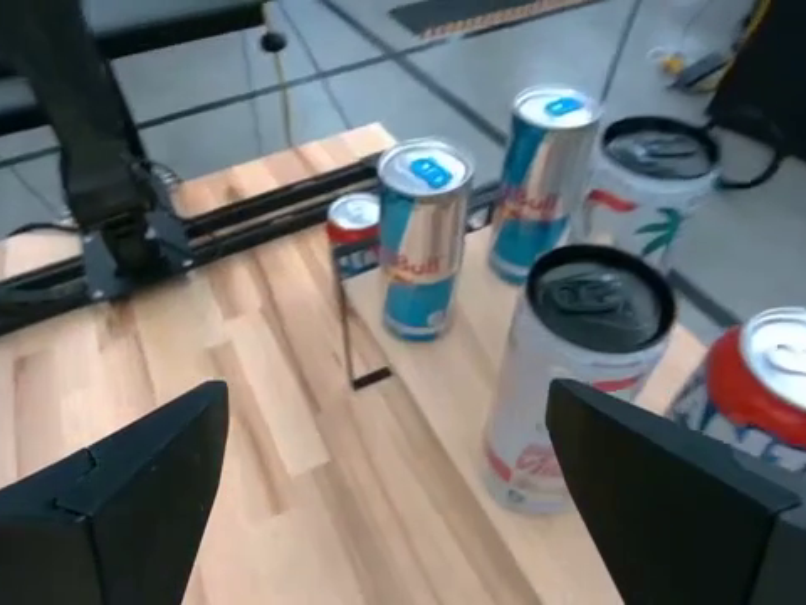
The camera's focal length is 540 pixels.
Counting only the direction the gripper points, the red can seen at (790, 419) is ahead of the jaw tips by 82 mm.
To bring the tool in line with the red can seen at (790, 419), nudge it right.
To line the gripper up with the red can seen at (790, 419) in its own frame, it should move 161 mm to the right and 57 mm down.
